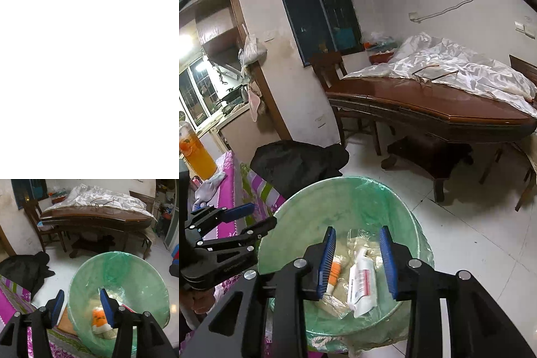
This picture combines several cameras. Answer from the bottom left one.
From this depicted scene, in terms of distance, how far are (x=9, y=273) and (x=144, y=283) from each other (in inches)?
53.39

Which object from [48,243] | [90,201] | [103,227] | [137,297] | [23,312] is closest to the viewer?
[23,312]

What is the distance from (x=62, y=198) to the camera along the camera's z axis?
1.204 m

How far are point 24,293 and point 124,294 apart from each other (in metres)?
0.721

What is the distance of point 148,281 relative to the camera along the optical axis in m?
0.229

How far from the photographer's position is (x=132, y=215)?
45.7cm

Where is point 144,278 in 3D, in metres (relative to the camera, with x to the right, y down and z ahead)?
(0.176, 0.031, 0.242)

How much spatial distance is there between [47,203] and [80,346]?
197.6 centimetres

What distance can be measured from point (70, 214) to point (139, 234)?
37.17 inches

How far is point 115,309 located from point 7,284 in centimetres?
68.3

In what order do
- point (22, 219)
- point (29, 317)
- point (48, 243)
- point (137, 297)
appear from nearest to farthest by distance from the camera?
point (29, 317) → point (137, 297) → point (22, 219) → point (48, 243)

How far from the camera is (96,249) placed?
110.4 cm

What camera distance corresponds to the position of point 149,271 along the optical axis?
0.220 metres

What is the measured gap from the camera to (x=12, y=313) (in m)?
0.135

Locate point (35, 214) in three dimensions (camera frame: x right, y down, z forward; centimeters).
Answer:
(-84.0, -87.0, 104.2)

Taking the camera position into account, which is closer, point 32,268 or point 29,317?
point 29,317

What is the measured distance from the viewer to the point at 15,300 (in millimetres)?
230

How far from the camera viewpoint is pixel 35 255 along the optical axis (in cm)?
130.4

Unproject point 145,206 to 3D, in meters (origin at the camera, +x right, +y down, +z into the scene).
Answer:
(0.697, -0.747, 0.721)

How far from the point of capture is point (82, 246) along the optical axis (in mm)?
1162

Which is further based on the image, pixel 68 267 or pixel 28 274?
pixel 68 267

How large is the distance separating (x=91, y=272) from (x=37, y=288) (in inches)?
39.09

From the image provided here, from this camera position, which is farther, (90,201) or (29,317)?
(90,201)
